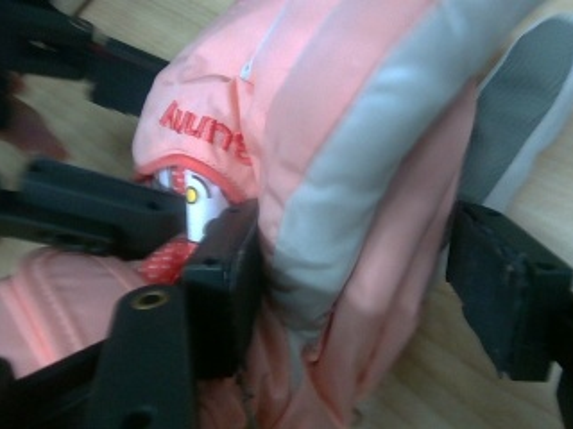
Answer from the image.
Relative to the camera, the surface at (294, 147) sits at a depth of 2.8 inches.
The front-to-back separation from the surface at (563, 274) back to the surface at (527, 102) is 1.6 inches.
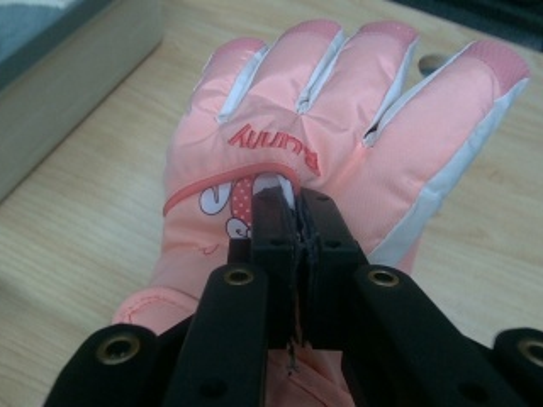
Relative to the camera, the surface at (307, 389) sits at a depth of 3.3 inches.
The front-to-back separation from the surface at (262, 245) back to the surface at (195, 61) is 10.0 inches.
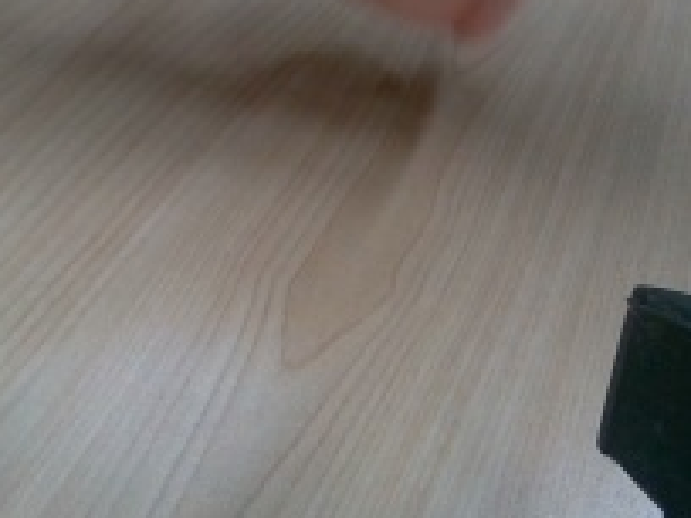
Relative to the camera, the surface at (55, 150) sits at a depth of 8.3 inches.
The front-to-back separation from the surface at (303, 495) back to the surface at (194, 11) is 5.3 inches.
